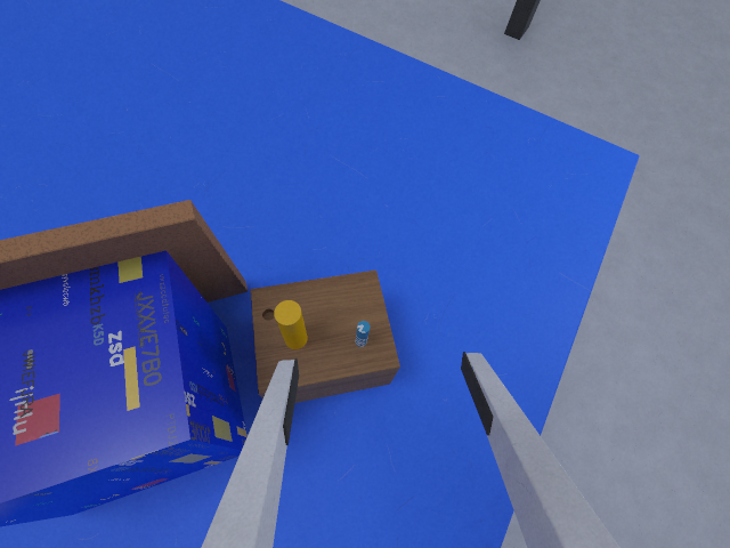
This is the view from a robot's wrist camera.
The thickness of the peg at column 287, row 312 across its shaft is 0.6 inches.
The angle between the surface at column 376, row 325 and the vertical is 90°.
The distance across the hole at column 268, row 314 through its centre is 0.3 inches.
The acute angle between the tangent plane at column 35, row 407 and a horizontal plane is 0°.
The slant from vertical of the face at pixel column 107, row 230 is 77°.
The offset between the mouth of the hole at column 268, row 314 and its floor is 0.2 inches.
